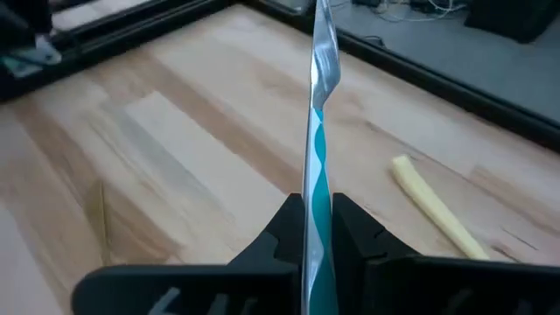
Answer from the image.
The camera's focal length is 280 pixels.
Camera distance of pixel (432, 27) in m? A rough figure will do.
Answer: Roughly 2.07 m.
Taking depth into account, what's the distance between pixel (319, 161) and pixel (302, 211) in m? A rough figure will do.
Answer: Roughly 0.03 m.
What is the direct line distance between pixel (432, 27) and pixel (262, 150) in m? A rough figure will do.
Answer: Roughly 2.32 m.
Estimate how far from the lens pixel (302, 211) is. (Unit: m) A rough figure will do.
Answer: Roughly 0.09 m.
